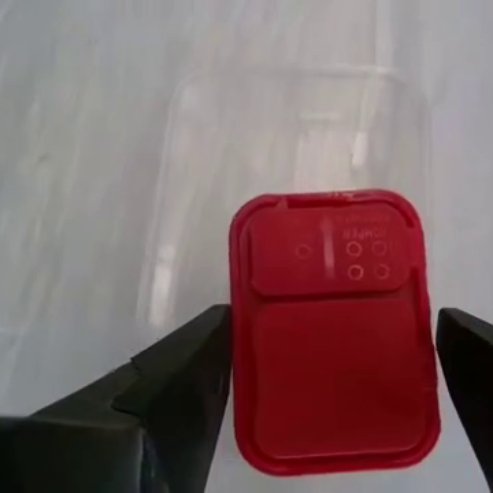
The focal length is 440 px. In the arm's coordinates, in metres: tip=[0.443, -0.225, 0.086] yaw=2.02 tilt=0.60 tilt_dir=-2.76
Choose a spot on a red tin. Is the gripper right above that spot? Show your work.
Red tin: at (334, 329)
Where the gripper would land: (339, 324)
Offset right in the image ~ -0.002 m
Offset up in the image ~ -0.001 m
Image right, in the arm's axes = (cos(yaw), sin(yaw)) = (cos(2.02), sin(2.02)) = (-0.434, 0.901)
Image up, in the arm's axes = (-sin(yaw), cos(yaw)) = (-0.901, -0.434)
Move = offset right * image right + offset up * image up = -0.002 * (-0.434, 0.901) + (-0.001) * (-0.901, -0.434) = (0.002, -0.001) m
Target = tip + move = (0.443, -0.225) + (0.002, -0.001) = (0.445, -0.226) m
Distance to move = sqrt(0.002**2 + (-0.001)**2) = 0.002 m
Lined up (within 0.02 m)? 0.002 < 0.02, so yes
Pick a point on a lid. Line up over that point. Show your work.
Lid: at (262, 341)
Where the gripper would land: (339, 324)
Offset right in the image ~ -0.019 m
Offset up in the image ~ -0.004 m
Image right, in the arm's axes = (cos(yaw), sin(yaw)) = (cos(2.02), sin(2.02)) = (-0.434, 0.901)
Image up, in the arm's axes = (-sin(yaw), cos(yaw)) = (-0.901, -0.434)
Move = offset right * image right + offset up * image up = -0.019 * (-0.434, 0.901) + (-0.004) * (-0.901, -0.434) = (0.012, -0.015) m
Target = tip + move = (0.443, -0.225) + (0.012, -0.015) = (0.455, -0.240) m
Distance to move = sqrt(0.012**2 + (-0.015)**2) = 0.019 m
Lined up to begin with (within 0.02 m)? 0.019 < 0.02, so yes
